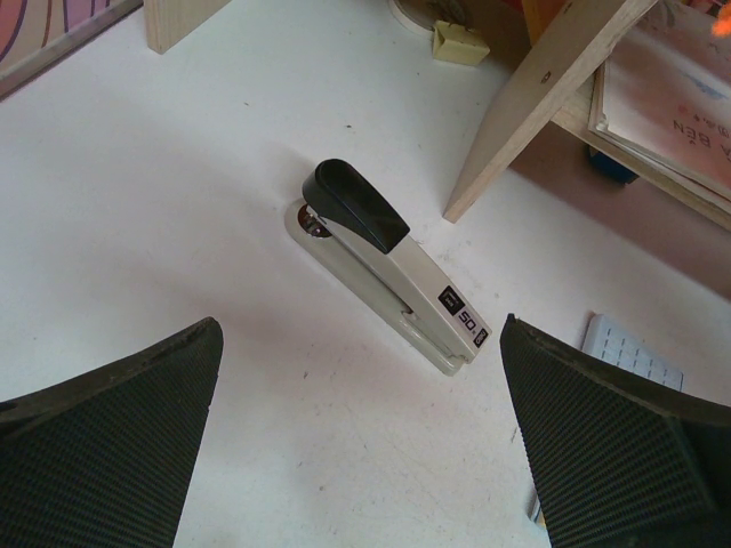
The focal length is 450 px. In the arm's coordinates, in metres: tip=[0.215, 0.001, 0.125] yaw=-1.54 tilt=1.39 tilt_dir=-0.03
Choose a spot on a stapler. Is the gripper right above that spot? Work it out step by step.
Stapler: pixel (344, 222)
Where the gripper would land: (292, 403)
Gap right in the picture ≈ 0.014 m
Gap up in the picture ≈ 0.093 m
Picture right, in the arm's axes = (cos(yaw), sin(yaw)) = (cos(-1.54), sin(-1.54)) = (0.031, -1.000)
Picture up, in the arm's axes = (-sin(yaw), cos(yaw)) = (1.000, 0.031)
Move = gap right × picture right + gap up × picture up = 0.014 × (0.031, -1.000) + 0.093 × (1.000, 0.031) = (0.093, -0.011) m
New position = tip + move = (0.215, 0.001) + (0.093, -0.011) = (0.308, -0.010) m
Length of the move = √(0.093² + (-0.011)²) = 0.094 m
Lined up (within 0.02 m)? 0.094 ≥ 0.02, so no
